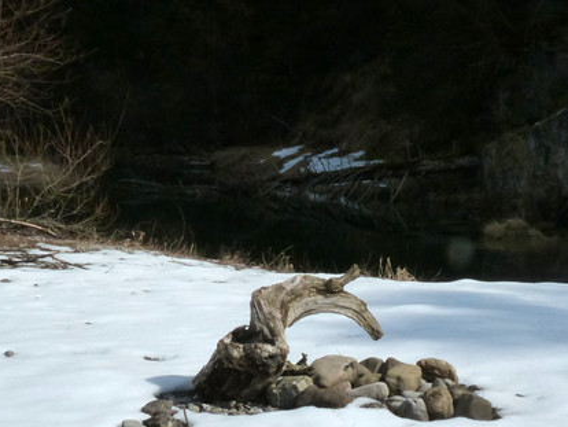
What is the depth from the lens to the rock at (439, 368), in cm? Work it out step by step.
Opposite edges: (415, 364), (455, 368)
Actual span across the line of sight ≈ 14.4 cm
Span in the image = √((455 − 415)² + (368 − 364)²) = 40 px
Focal length ≈ 990 px
Depth = focal length × actual span / span in the image = 990 × 14.4 / 40 = 356.4 cm
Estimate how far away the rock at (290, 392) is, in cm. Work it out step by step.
Opposite edges: (269, 386), (314, 386)
Actual span across the line of sight ≈ 15.1 cm
Span in the image = 314 − 269 = 45 px
Depth = focal length × actual span / span in the image = 990 × 15.1 / 45 = 332.2 cm
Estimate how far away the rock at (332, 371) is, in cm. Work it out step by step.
Opposite edges: (310, 371), (359, 371)
Actual span across the line of sight ≈ 17.0 cm
Span in the image = 359 − 310 = 49 px
Depth = focal length × actual span / span in the image = 990 × 17.0 / 49 = 343.5 cm
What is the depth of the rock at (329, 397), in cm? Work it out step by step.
Opposite edges: (299, 396), (353, 399)
Actual span across the line of sight ≈ 17.6 cm
Span in the image = √((353 − 299)² + (399 − 396)²) = 54 px
Depth = focal length × actual span / span in the image = 990 × 17.6 / 54 = 322.7 cm
